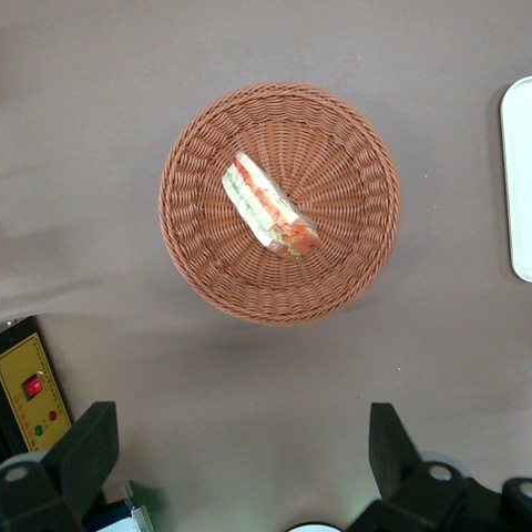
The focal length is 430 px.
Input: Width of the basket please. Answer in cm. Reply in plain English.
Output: Edge to edge, the basket spans 29cm.
